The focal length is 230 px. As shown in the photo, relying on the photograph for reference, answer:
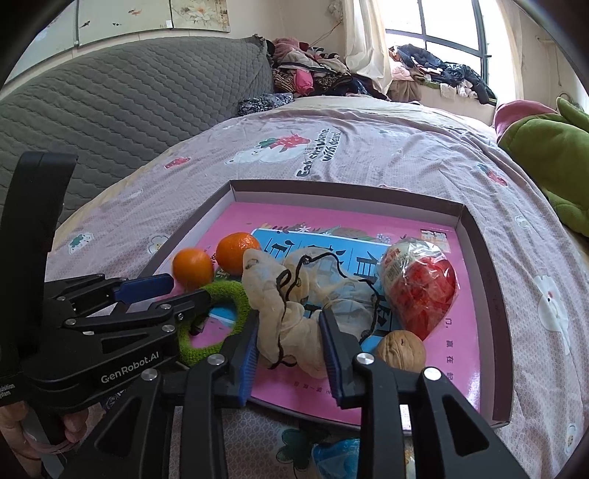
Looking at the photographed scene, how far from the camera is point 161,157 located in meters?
0.564

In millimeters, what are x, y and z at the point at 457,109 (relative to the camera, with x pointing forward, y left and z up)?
(1561, -1797, 1621)

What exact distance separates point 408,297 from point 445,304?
0.025 metres

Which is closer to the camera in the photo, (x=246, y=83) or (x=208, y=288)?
(x=208, y=288)

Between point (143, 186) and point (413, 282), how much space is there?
0.522 meters

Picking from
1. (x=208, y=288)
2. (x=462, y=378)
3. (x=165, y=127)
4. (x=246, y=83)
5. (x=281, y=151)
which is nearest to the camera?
(x=462, y=378)

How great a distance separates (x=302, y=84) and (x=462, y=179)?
58.69 inches

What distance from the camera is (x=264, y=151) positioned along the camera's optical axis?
0.420 meters

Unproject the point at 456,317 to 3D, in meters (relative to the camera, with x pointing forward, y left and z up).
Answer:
(0.138, -0.128, -0.046)

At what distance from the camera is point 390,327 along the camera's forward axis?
0.146 m

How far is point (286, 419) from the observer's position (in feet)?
0.359

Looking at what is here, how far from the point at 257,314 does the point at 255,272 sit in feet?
0.081

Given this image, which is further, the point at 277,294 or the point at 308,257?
the point at 308,257

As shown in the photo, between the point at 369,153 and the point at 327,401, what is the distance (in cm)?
39.1

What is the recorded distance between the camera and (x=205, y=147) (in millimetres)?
519

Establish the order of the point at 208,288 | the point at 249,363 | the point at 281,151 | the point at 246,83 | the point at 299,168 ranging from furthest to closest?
1. the point at 246,83
2. the point at 281,151
3. the point at 299,168
4. the point at 208,288
5. the point at 249,363

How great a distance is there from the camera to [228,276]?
0.657ft

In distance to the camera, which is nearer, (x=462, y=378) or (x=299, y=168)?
(x=462, y=378)

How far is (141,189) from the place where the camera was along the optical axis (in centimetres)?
39.3

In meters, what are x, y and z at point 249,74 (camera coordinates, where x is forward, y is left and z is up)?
(1.003, 0.257, 1.095)

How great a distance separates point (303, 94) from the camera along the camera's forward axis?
4.252 ft

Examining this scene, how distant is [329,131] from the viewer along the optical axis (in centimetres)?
47.9

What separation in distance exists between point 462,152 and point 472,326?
1.423 feet
